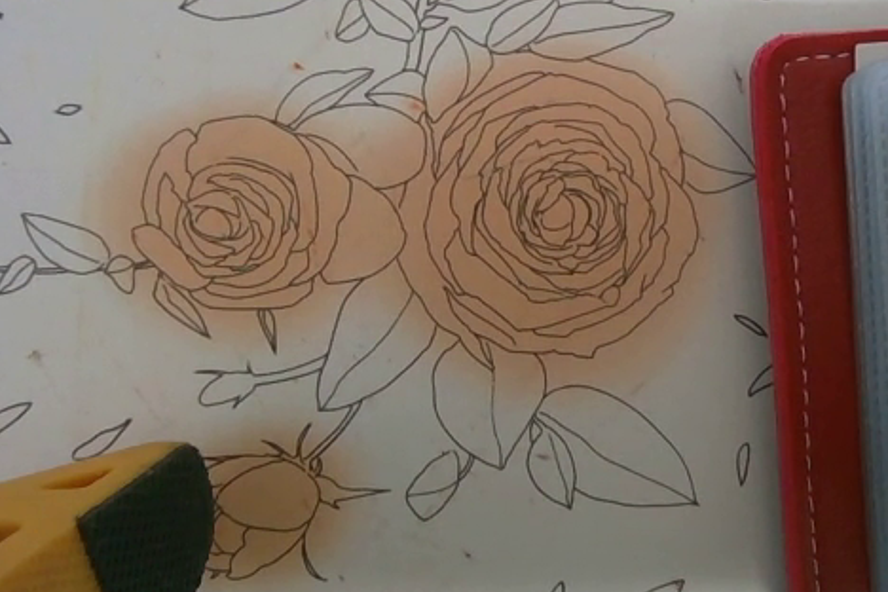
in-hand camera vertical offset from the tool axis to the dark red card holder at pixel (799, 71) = 0.046 metres up
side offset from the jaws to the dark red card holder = 0.030 metres to the right
